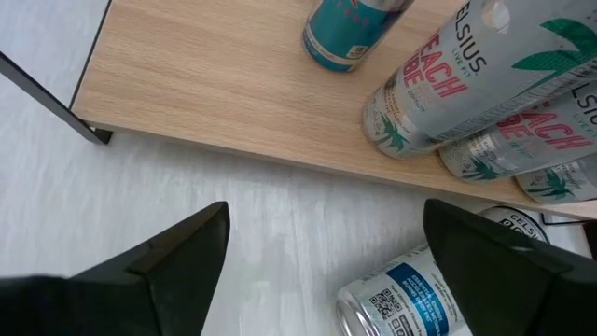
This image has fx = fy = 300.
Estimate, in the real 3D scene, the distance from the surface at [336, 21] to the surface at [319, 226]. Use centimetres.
14.7
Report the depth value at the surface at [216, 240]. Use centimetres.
9.2
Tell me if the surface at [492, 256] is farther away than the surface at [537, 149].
No
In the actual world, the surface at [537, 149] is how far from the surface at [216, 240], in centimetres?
17.4
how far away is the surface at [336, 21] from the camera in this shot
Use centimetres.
17.9
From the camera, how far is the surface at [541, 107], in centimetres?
15.1
